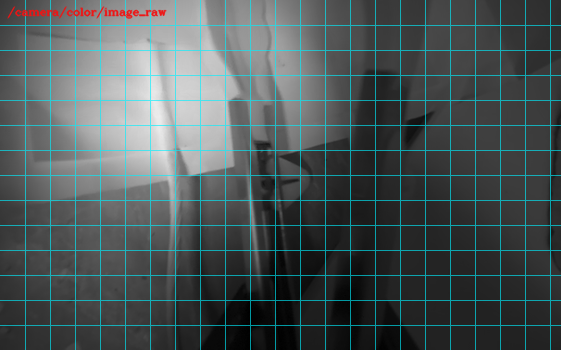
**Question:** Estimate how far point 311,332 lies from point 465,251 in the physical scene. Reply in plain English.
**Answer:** About 9.0 cm apart.

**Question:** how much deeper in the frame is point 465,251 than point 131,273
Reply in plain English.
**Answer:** Point 465,251 is 2.6 cm farther back.

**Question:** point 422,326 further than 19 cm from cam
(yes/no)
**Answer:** No

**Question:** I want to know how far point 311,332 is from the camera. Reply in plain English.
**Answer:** 11.6 cm.

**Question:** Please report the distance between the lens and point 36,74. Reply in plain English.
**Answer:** It's 9.8 cm away.

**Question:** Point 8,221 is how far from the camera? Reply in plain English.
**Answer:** I'd estimate 9.9 cm.

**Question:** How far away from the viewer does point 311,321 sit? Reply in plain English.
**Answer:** The camera is 11.6 cm from point 311,321.

